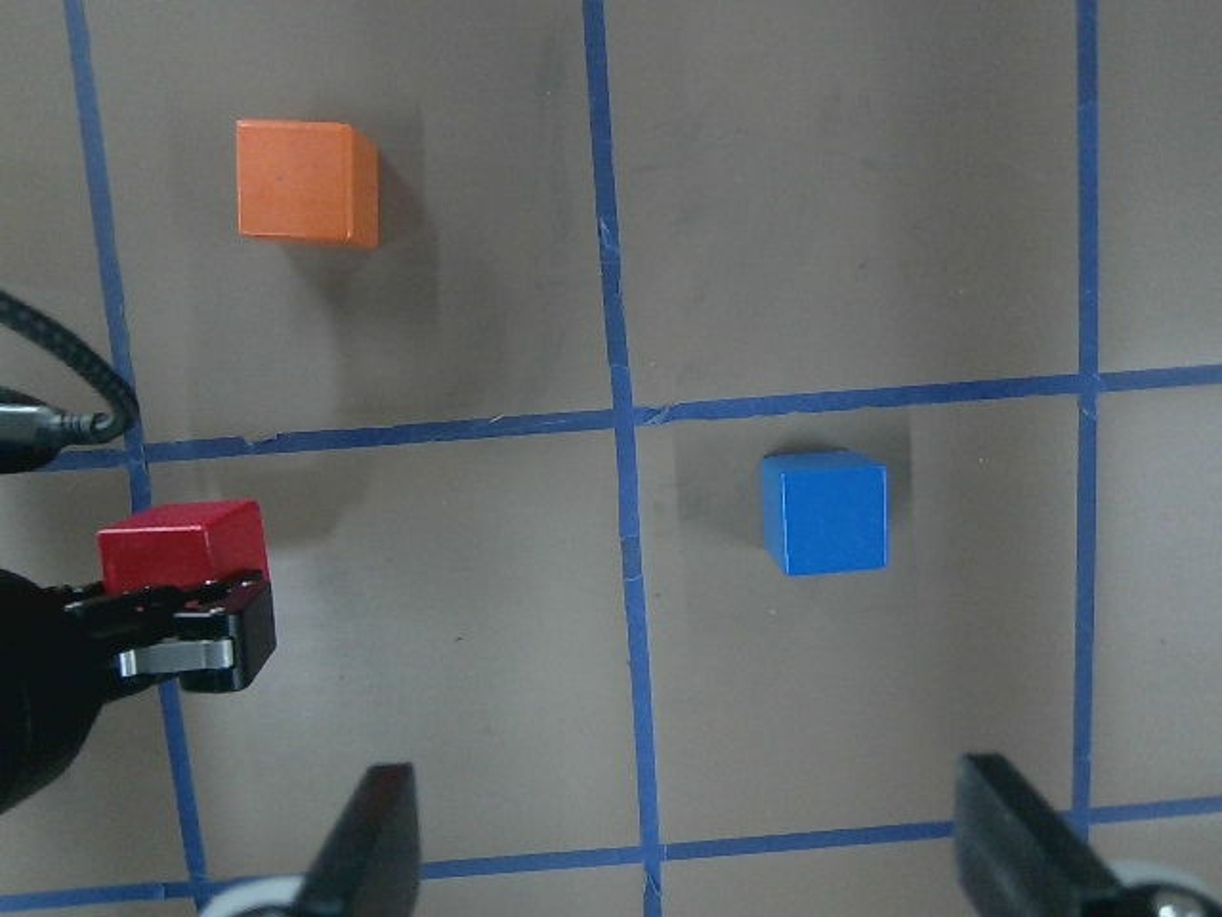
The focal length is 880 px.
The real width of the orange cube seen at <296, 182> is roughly 60mm.
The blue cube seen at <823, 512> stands 50mm high.
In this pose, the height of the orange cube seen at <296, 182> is 49mm.
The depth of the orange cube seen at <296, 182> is 379mm.
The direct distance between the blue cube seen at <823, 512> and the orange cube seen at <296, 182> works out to 275mm.
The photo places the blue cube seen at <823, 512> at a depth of 407mm.
